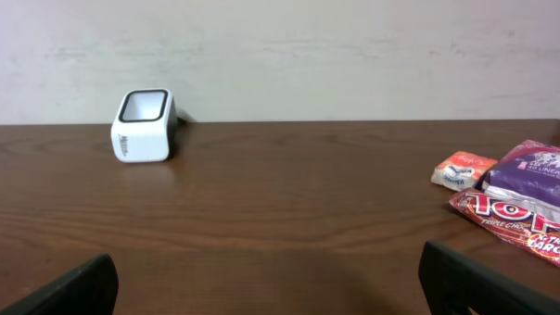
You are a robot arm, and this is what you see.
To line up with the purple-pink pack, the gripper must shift right.
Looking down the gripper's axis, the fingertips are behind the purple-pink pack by 22.2cm.
